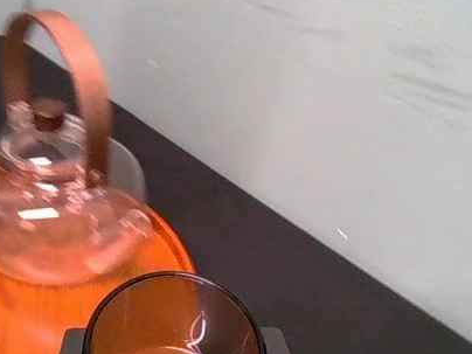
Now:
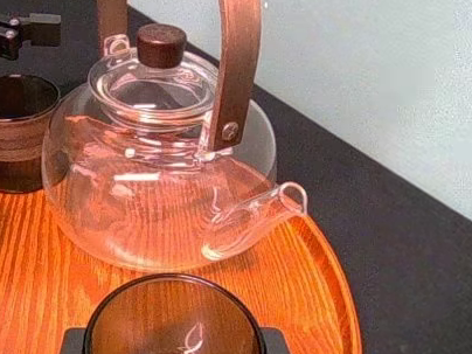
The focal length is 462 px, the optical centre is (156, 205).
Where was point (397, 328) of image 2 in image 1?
hidden
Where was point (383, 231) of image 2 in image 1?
[238, 243]
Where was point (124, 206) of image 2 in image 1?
[30, 236]
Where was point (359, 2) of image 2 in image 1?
[217, 67]
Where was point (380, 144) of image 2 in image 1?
[243, 174]
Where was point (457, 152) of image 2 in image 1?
[292, 179]
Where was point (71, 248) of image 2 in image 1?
out of view
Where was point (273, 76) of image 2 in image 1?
[165, 121]
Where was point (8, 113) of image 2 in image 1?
out of view
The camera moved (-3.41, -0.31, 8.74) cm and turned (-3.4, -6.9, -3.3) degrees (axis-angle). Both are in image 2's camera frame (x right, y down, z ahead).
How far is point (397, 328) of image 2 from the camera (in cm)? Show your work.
In image 1: hidden, so can't triangulate
Estimated depth: about 24.8 cm
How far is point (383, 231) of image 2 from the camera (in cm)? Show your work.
In image 1: (238, 243)
Lens distortion: small
Corrected for the turn = (238, 243) rotated by (3.4, 6.9, 3.3) degrees = (295, 223)
Shift in x = 295 - 383 = -88 px
Pixels from centre = 295 - 156 = 139 px
Depth = (focal length * move right - pixels from centre * move ahead) / shift = (462 * (-3.41) - 139 * 8.74) / (-88) = (-1575.42 - 1214.86) / (-88) = -2790.28 / (-88) = 31.7 cm
